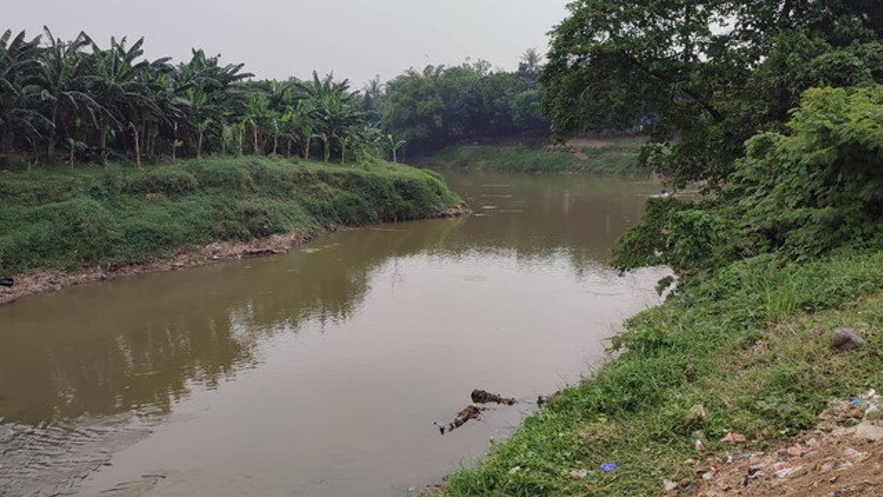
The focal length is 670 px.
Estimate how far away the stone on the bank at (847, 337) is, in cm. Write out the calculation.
Edges: (829, 342), (866, 342)
Real size ≈ 30.8 cm
Size in the image = 866 − 829 = 37 px
Distance from the camera = focal length × real size ÷ size in the image = 670 × 30.8 ÷ 37 = 557.7 cm
